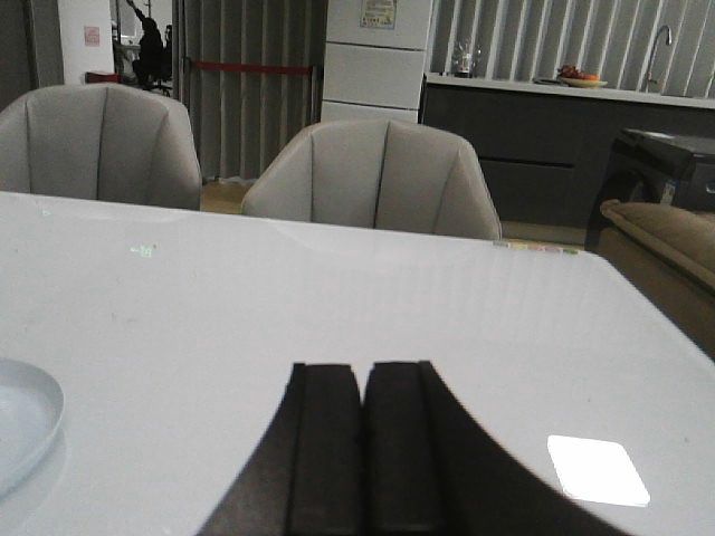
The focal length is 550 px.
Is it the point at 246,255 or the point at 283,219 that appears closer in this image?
the point at 246,255

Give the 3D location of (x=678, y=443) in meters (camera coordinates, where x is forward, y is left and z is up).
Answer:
(0.448, -0.263, -0.153)

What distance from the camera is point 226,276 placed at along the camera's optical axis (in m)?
0.684

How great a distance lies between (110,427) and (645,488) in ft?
1.274

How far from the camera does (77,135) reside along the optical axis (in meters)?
1.199

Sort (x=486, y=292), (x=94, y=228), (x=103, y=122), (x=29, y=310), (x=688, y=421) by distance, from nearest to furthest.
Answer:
(x=688, y=421) < (x=29, y=310) < (x=486, y=292) < (x=94, y=228) < (x=103, y=122)

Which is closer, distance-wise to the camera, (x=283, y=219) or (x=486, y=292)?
(x=486, y=292)

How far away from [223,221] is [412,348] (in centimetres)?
45.9

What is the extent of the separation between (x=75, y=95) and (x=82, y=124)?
0.206 feet

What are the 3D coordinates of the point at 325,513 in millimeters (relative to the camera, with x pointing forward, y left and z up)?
(74, 4, -34)

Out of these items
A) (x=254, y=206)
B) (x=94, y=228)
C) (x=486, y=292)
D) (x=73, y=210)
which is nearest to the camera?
(x=486, y=292)

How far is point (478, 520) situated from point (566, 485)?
1.221 ft

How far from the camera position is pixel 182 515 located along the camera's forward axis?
0.336 m

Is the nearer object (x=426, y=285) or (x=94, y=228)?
(x=426, y=285)

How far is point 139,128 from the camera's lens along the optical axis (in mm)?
1185

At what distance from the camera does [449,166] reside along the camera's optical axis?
1.031 meters

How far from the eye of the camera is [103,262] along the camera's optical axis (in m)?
0.687

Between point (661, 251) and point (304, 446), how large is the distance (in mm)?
1492

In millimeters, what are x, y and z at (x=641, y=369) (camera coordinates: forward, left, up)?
(559, -290, -115)

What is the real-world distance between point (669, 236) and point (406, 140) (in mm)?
758

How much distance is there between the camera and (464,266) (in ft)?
2.617

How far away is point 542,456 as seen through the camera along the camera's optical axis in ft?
1.372

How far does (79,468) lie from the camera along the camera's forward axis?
0.366 m
